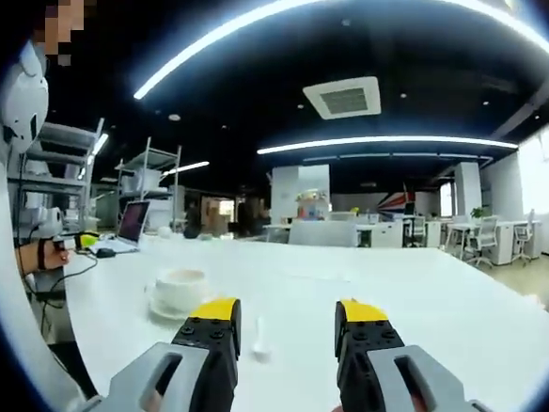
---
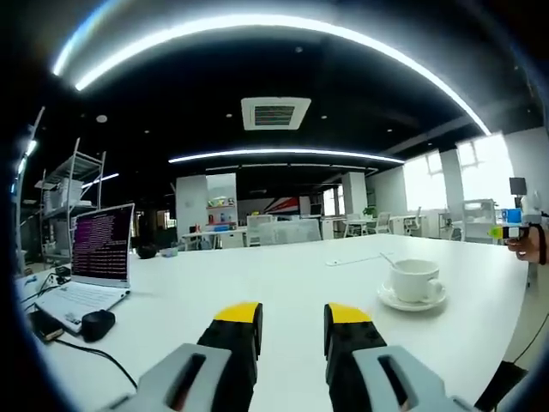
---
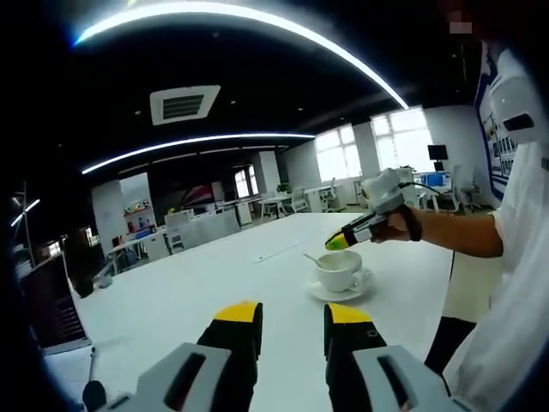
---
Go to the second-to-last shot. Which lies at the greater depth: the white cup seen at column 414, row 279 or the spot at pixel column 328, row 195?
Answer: Comparing the white cup seen at column 414, row 279 with the spot at pixel column 328, row 195, the object at greater depth is the spot at pixel column 328, row 195.
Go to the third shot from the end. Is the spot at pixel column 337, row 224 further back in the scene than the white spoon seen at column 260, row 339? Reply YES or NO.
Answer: YES
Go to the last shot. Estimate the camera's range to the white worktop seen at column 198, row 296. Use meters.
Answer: Seen from the camera, the white worktop seen at column 198, row 296 lies at a depth of 0.44 m.
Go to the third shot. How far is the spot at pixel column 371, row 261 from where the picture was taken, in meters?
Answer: The depth of the spot at pixel column 371, row 261 is 0.46 m.
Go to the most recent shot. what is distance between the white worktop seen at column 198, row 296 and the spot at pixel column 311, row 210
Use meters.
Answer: The Euclidean distance from the white worktop seen at column 198, row 296 to the spot at pixel column 311, row 210 measures 4.01 m.
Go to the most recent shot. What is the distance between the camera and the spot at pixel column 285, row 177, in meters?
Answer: Looking through the camera, the spot at pixel column 285, row 177 is about 6.01 m away.
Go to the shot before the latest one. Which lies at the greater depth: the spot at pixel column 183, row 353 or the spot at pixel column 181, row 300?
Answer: In terms of distance to the camera, between the spot at pixel column 183, row 353 and the spot at pixel column 181, row 300 the larger belongs to the spot at pixel column 181, row 300.
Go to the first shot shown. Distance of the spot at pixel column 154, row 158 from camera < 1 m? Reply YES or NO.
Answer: NO
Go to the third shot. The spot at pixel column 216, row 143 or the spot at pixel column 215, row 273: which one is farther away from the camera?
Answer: Comparing how far the spot at pixel column 216, row 143 and the spot at pixel column 215, row 273 are from the camera, the farther is the spot at pixel column 216, row 143.
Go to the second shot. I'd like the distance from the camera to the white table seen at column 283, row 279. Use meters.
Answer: The camera is separated from the white table seen at column 283, row 279 by 0.49 m.
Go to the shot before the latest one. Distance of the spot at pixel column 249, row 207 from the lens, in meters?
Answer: From the lens, the spot at pixel column 249, row 207 is about 5.13 m away.
